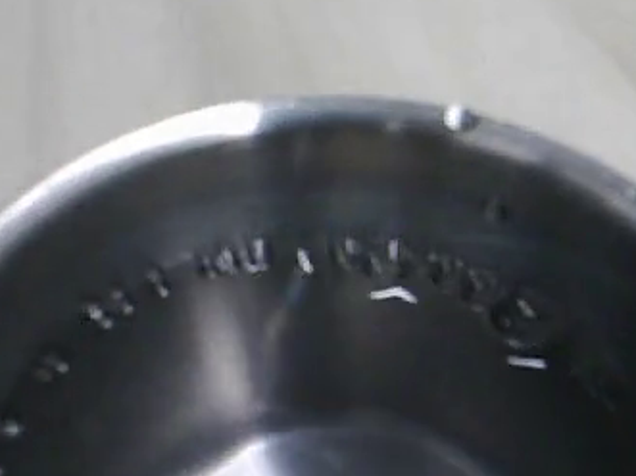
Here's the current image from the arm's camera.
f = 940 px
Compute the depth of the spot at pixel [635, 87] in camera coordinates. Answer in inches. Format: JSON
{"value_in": 16.2}
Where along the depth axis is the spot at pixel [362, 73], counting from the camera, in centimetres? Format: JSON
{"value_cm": 39.8}
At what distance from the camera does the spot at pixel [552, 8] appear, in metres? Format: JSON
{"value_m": 0.462}
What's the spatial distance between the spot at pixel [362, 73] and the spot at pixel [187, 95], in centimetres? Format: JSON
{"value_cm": 7.6}
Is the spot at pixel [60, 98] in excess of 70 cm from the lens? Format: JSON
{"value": false}
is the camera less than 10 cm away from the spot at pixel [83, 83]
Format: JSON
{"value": false}
